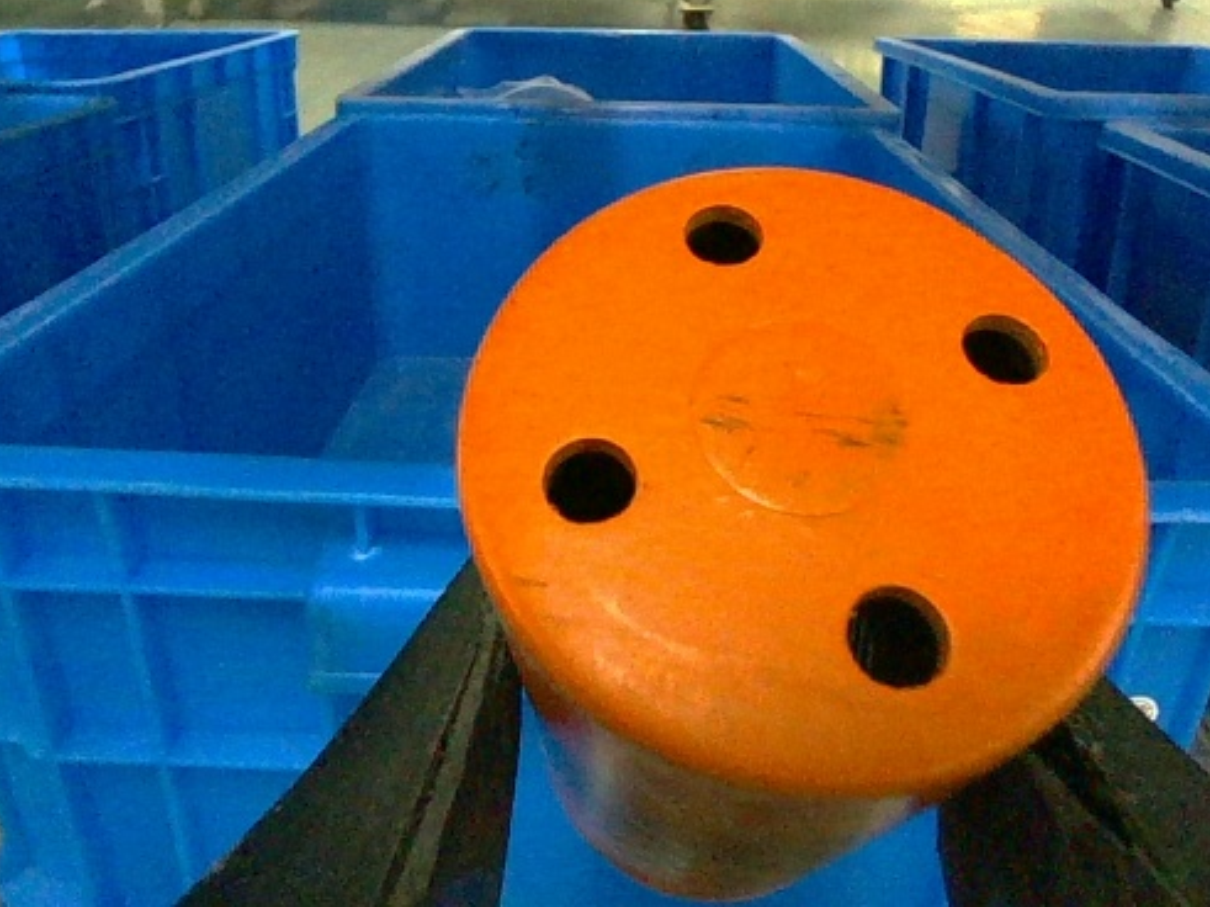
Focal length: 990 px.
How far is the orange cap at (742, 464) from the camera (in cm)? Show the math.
Physical span ≈ 4.6 cm
Endpoints: (472, 375), (1133, 595)
Apparent span = √((1133 - 472)² + (595 - 375)²) = 697 px
Distance from the camera = focal length · physical span / apparent span = 990 · 4.6 / 697 = 6.5 cm
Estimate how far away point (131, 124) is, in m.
0.69
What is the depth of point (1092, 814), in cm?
6.7
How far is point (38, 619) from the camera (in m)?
0.21
